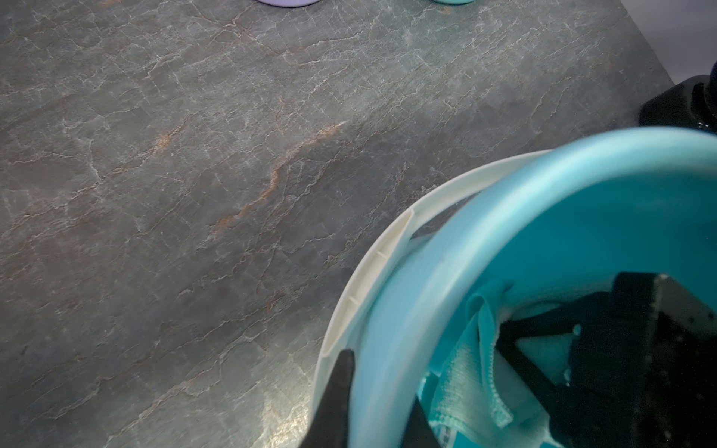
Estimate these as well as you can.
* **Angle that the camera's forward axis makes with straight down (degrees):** 14
